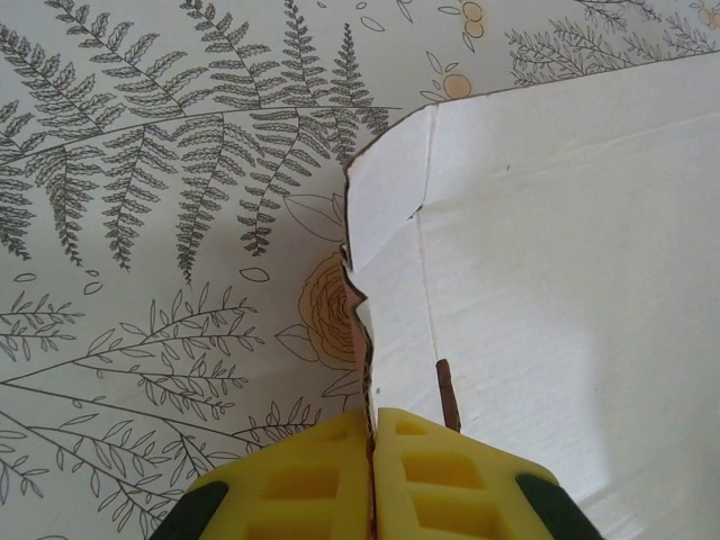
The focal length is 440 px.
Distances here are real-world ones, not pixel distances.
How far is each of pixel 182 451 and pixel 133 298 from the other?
48 millimetres

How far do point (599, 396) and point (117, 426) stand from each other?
0.177 m

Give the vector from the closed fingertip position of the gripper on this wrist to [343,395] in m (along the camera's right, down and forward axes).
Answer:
(-0.009, 0.007, 0.053)

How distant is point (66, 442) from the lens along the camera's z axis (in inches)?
4.72

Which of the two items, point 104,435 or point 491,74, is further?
point 491,74

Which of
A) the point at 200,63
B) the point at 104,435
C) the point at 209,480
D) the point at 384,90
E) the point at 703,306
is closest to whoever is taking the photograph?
the point at 209,480

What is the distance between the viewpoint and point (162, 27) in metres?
0.142

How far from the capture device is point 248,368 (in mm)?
138

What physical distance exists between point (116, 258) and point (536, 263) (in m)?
0.147

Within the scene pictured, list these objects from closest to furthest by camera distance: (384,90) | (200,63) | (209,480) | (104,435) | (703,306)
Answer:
(209,480)
(104,435)
(200,63)
(384,90)
(703,306)

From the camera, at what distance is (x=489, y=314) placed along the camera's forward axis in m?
0.164

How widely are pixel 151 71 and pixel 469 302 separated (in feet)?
0.437

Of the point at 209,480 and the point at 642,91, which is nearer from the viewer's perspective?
the point at 209,480

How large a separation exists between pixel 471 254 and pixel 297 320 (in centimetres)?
6.8

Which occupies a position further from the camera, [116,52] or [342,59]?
[342,59]

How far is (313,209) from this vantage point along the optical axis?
15.1 centimetres

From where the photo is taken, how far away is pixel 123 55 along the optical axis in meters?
0.137

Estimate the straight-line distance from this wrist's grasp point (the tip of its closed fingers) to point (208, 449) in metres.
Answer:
0.064

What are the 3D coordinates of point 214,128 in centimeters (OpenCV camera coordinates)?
(-4.9, -4.7, 14.4)

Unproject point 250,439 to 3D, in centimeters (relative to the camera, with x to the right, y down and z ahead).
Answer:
(-3.5, 5.2, 13.5)

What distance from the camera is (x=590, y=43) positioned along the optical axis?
0.674 ft

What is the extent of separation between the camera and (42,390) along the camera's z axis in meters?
0.120

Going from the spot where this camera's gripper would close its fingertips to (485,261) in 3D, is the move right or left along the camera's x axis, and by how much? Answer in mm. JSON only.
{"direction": "right", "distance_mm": 44}

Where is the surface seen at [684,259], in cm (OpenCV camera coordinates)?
(14.9, -0.5, 20.1)

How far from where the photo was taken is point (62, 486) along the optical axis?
11.8 cm

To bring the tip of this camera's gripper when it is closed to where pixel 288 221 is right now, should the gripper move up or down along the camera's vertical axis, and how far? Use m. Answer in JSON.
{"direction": "up", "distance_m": 0.051}

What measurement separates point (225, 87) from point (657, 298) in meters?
0.199
